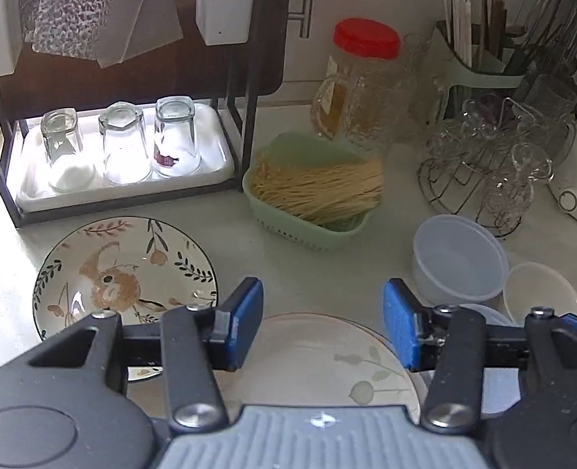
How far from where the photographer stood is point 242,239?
1.551 feet

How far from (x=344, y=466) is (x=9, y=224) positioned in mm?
507

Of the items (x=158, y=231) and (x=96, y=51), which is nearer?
(x=96, y=51)

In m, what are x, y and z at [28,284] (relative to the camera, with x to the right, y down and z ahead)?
(-0.271, 0.058, 0.389)

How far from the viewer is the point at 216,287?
0.394 meters

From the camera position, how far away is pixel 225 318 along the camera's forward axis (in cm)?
10.8

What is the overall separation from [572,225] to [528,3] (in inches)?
15.61

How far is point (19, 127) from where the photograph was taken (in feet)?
1.580

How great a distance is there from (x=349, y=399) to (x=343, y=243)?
0.163m

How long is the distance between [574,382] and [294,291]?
38.3 centimetres

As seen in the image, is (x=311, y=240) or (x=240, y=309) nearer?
(x=240, y=309)

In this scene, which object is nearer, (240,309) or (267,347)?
(240,309)

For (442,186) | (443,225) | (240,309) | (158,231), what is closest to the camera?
(240,309)

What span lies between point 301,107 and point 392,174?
0.601ft

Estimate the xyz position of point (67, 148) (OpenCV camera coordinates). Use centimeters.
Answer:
(-26.7, -9.6, 46.1)

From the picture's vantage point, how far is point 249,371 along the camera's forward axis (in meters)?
0.361

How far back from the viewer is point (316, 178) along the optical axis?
45.4 centimetres

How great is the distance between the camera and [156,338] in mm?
99

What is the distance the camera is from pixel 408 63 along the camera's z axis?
540 millimetres

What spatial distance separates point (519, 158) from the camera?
17.08 inches

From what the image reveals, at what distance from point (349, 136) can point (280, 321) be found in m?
0.245

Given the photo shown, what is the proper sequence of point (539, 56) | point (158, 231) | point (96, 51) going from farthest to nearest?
point (539, 56)
point (158, 231)
point (96, 51)

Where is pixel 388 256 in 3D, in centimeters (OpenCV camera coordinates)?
(11.5, 2.6, 48.8)
